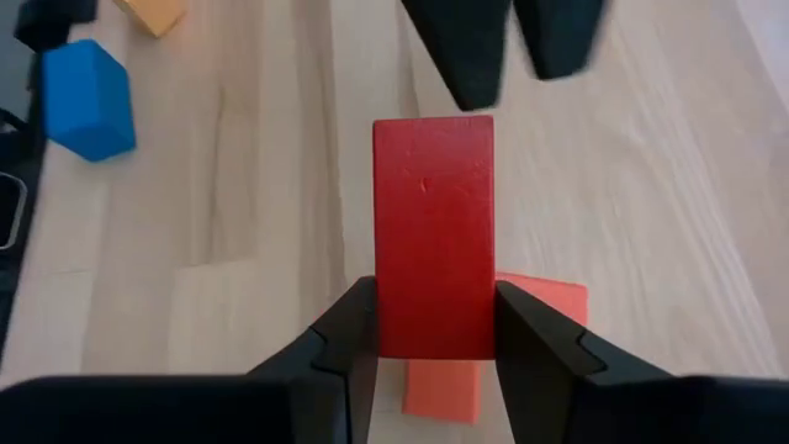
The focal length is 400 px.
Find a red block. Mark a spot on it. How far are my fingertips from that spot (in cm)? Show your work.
Where the fingertips would meet: at (435, 293), depth: about 10.9 cm
Red block: at (434, 234), depth: about 9.8 cm
Forward = object depth - fingertip depth = 9.8 - 10.9 = -1.1 cm
Right of the fingertips: about -0.1 cm
Down from the fingertips: about -1.6 cm
Straight-line distance = sqrt(forward^2 + right^2 + down^2) = sqrt((-1.1)^2 + (-0.1)^2 + (-1.6)^2) = 1.9 cm
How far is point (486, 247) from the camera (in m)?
0.10
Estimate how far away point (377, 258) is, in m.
0.10
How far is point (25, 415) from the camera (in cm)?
3.7
